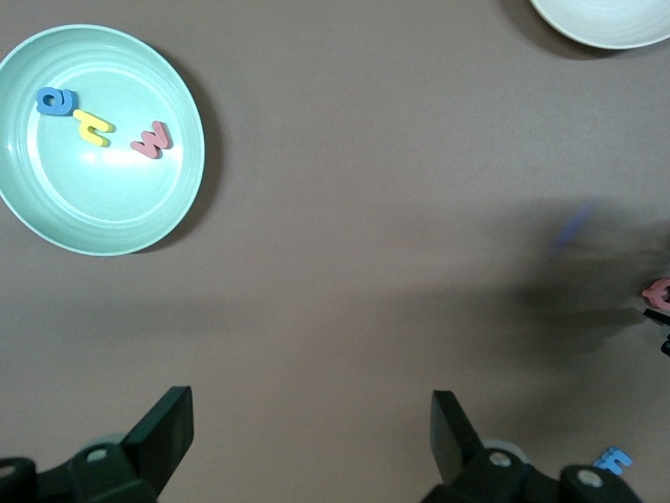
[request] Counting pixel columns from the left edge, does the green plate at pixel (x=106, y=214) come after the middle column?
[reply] no
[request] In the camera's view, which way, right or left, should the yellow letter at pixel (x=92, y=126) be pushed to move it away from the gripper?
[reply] left
